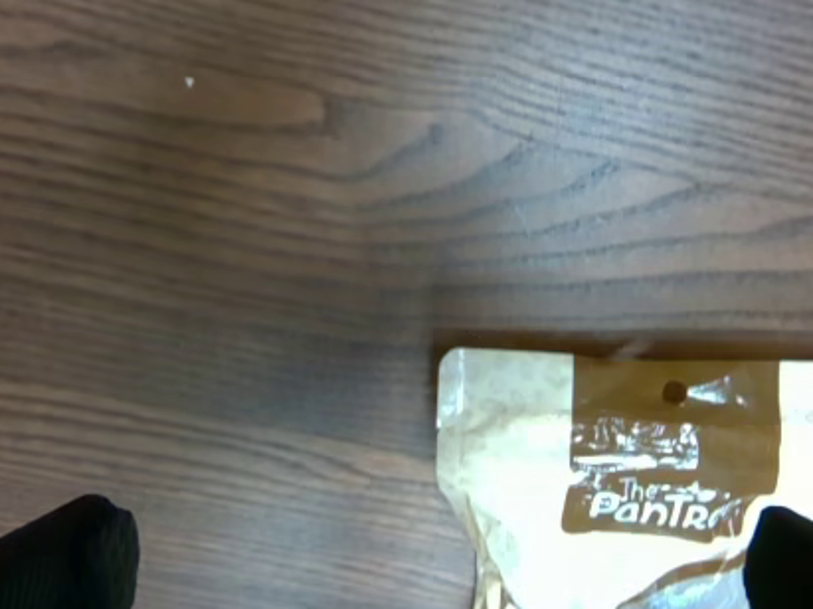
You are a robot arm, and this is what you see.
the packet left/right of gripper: right
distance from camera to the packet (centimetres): 20.9
